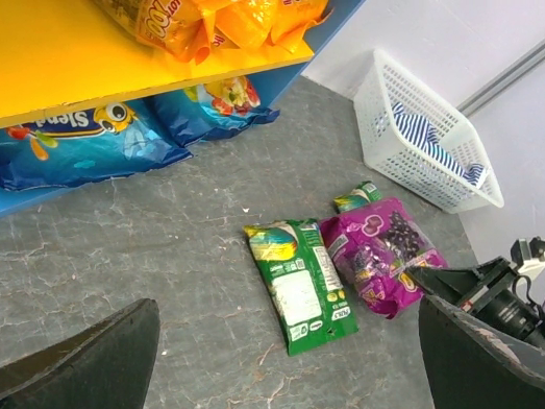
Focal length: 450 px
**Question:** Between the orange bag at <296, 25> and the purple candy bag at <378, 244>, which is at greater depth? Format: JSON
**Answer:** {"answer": "purple candy bag"}

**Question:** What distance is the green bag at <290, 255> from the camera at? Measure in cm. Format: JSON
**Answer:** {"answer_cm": 55.3}

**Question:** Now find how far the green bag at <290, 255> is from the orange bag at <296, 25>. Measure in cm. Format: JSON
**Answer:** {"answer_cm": 26.8}

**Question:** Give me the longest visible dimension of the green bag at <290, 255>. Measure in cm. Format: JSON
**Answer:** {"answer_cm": 15.9}

